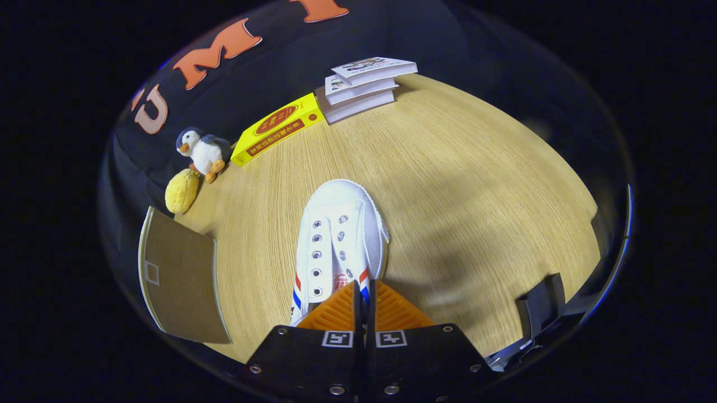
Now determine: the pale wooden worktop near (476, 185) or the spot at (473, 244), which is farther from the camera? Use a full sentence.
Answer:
Of the pale wooden worktop near (476, 185) and the spot at (473, 244), the camera is farther from the pale wooden worktop near (476, 185).
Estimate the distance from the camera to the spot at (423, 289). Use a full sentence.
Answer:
The spot at (423, 289) is at a depth of 14.8 cm.
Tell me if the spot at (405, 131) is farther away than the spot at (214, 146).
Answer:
no
